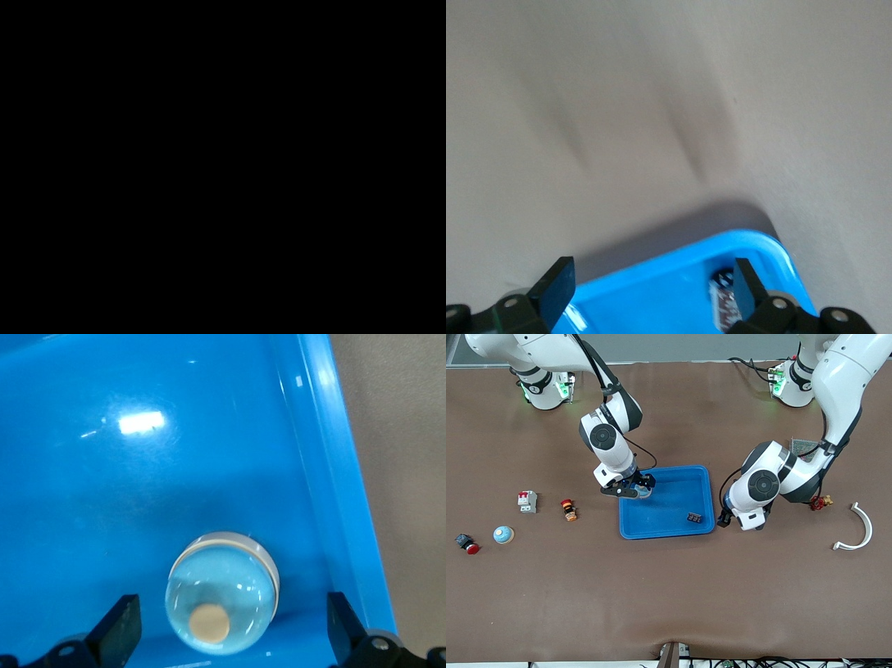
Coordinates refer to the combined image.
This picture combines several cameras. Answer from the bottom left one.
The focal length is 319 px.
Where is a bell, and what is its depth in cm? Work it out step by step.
Location: (223, 592)
Edge pixels: (212, 654), (233, 533)
Size in pixels = √((233 - 212)² + (654 - 533)²) = 123 px
True size ≈ 6.2 cm
Distance = focal length × true size / size in pixels = 319 × 6.2 / 123 = 16.1 cm
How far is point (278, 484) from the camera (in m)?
0.177
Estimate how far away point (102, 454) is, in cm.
18.6
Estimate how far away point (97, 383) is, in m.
0.179
